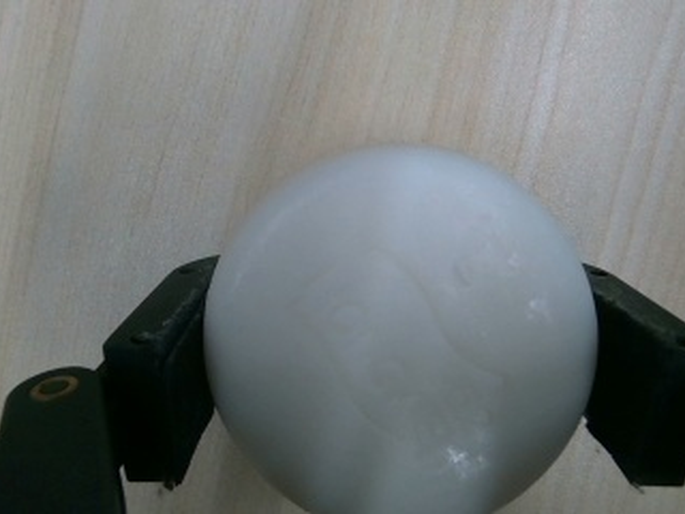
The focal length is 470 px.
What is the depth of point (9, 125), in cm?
10.6
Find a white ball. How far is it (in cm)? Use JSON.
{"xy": [403, 320], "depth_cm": 6.5}
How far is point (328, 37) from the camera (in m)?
0.104
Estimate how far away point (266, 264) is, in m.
0.069
